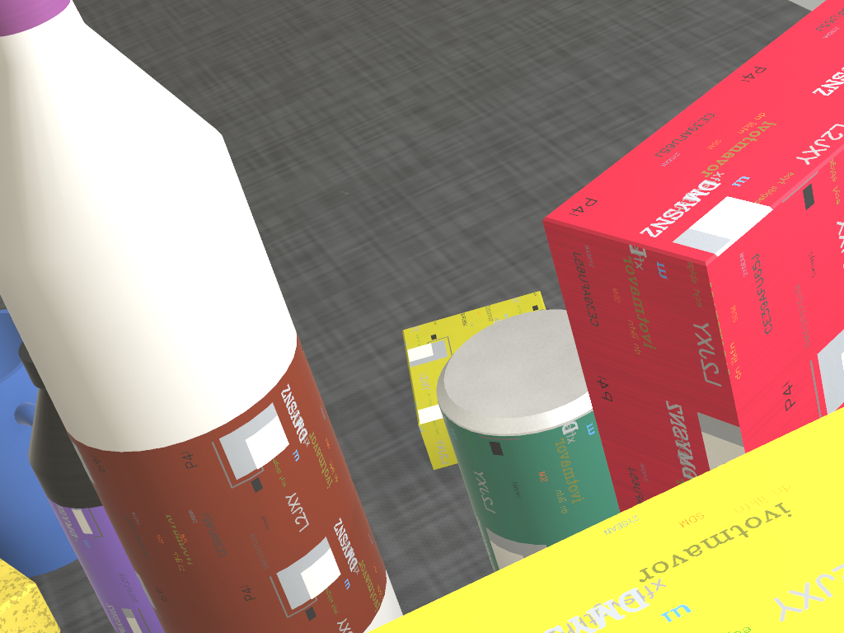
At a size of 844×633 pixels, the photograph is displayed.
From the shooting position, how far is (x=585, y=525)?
0.610m

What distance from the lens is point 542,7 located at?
45.40 inches

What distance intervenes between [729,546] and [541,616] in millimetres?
31

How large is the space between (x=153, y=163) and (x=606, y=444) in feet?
0.551

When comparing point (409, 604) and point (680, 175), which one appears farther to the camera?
point (409, 604)

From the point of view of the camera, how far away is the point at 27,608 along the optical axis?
0.705 metres

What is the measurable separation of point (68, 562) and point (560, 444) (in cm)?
29.0

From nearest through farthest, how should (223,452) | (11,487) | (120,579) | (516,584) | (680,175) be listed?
(516,584), (680,175), (223,452), (120,579), (11,487)

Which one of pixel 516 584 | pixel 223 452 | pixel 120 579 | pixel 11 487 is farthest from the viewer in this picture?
pixel 11 487

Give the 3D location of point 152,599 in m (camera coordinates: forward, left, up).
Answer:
(0.609, 0.099, -0.104)

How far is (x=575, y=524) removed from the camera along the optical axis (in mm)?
609

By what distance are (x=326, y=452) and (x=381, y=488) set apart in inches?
6.50

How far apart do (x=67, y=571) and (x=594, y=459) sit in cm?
29.1

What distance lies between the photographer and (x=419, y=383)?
76.6 cm

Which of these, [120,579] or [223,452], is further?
[120,579]

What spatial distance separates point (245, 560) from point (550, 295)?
1.033 feet

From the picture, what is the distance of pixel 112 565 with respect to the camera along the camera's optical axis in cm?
66.4

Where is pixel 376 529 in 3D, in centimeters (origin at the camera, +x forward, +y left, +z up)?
(73.3, 2.0, -9.4)

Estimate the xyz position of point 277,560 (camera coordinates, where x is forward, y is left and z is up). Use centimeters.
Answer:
(58.4, 5.1, -8.6)

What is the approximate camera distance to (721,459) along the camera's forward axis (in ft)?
1.595

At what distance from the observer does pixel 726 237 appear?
449 mm

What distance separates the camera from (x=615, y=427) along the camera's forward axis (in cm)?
51.8
